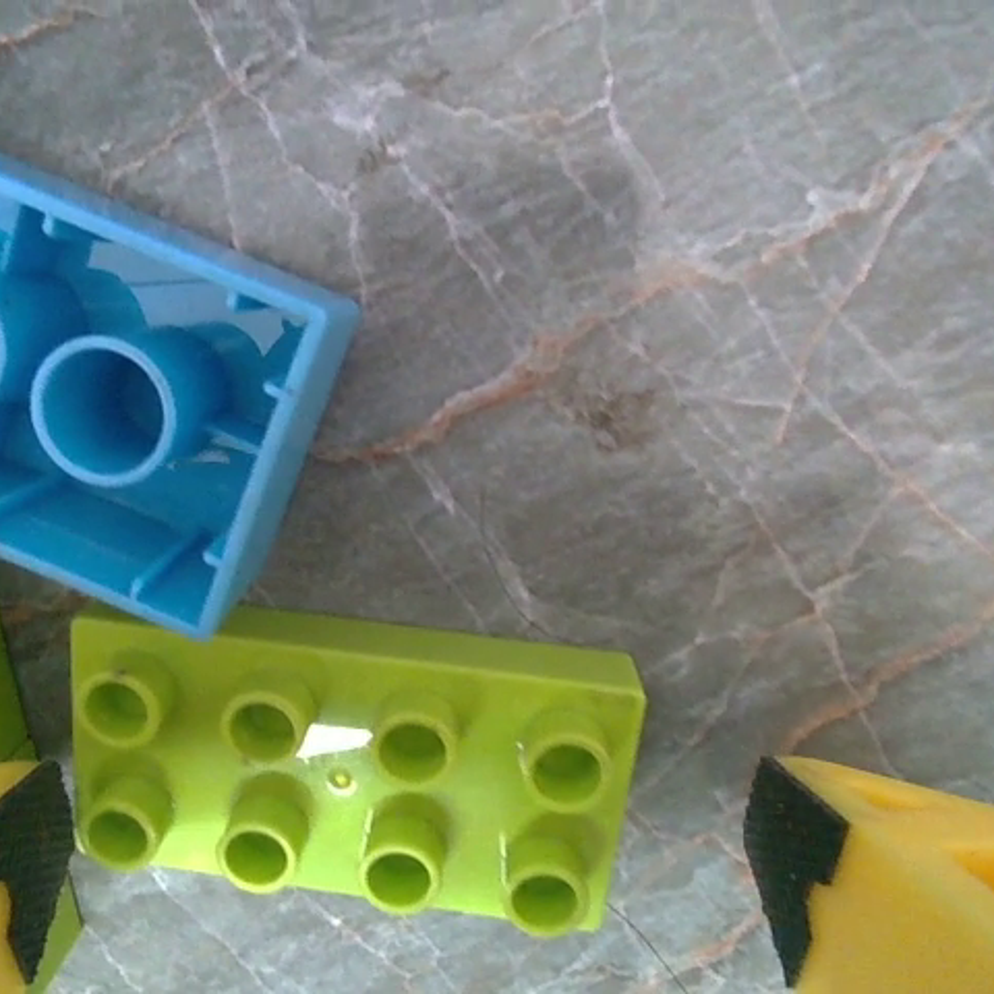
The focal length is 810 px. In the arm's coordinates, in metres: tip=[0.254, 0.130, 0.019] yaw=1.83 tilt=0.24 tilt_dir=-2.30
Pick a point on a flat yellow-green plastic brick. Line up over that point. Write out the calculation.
Flat yellow-green plastic brick: pixel (353, 798)
Where the gripper would land: (407, 794)
Error right in the picture ≈ -0.007 m
Error up in the picture ≈ -0.001 m
Picture right, in the arm's axes = (cos(yaw), sin(yaw)) = (cos(1.83), sin(1.83)) = (-0.256, 0.967)
Picture up, in the arm's axes = (-sin(yaw), cos(yaw)) = (-0.967, -0.256)
Move = error right × picture right + error up × picture up = -0.007 × (-0.256, 0.967) + (-0.001) × (-0.967, -0.256) = (0.003, -0.007) m
New position = tip + move = (0.254, 0.130) + (0.003, -0.007) = (0.257, 0.123) m
Length of the move = √(0.003² + (-0.007)²) = 0.008 m
Lined up already (within 0.02 m)? 0.008 < 0.02, so yes
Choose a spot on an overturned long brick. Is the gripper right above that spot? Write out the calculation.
Overturned long brick: pixel (5, 396)
Where the gripper would land: (407, 794)
Error right in the picture ≈ -0.035 m
Error up in the picture ≈ 0.047 m
Picture right, in the arm's axes = (cos(yaw), sin(yaw)) = (cos(1.83), sin(1.83)) = (-0.256, 0.967)
Picture up, in the arm's axes = (-sin(yaw), cos(yaw)) = (-0.967, -0.256)
Move = error right × picture right + error up × picture up = -0.035 × (-0.256, 0.967) + 0.047 × (-0.967, -0.256) = (-0.036, -0.046) m
New position = tip + move = (0.254, 0.130) + (-0.036, -0.046) = (0.218, 0.084) m
Length of the move = √((-0.036)² + (-0.046)²) = 0.058 m
Lined up (within 0.02 m)? 0.058 ≥ 0.02, so no
